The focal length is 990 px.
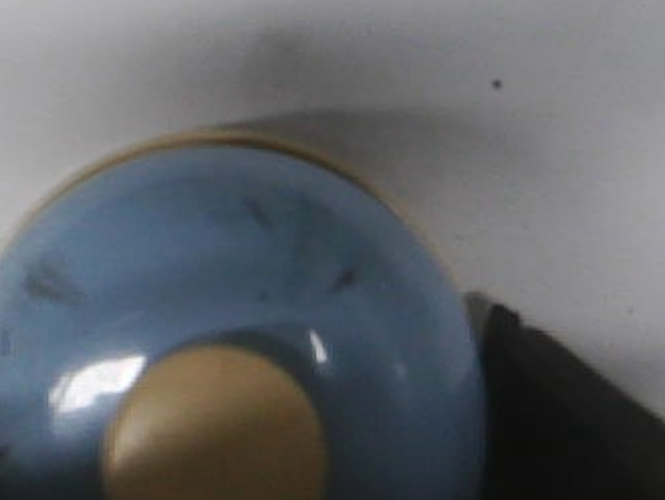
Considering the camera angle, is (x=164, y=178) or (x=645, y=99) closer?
(x=164, y=178)

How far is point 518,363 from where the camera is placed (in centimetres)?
10.6

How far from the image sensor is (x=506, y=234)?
13.3cm

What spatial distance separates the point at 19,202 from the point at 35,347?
0.043 m

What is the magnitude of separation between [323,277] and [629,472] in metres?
0.030

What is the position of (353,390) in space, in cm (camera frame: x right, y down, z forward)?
(0.2, 1.2, 9.0)

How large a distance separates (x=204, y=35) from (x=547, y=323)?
5.8 centimetres

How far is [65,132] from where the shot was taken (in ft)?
0.415

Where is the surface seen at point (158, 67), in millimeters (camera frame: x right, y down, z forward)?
(-23, -24, 127)

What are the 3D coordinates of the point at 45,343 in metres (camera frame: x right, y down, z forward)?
(-0.026, 0.009, 0.088)

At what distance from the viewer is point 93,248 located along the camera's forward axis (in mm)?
90

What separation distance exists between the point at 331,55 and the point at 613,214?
0.042m

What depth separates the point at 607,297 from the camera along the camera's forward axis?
0.134 metres

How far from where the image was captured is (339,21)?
0.130 m

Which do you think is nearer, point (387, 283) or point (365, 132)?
point (387, 283)

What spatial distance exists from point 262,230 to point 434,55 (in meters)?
0.051

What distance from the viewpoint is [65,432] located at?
0.287ft

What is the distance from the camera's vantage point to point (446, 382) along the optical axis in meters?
0.096

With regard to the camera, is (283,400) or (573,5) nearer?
(283,400)

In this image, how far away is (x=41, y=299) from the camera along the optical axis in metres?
0.090

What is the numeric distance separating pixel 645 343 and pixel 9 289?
0.271 ft
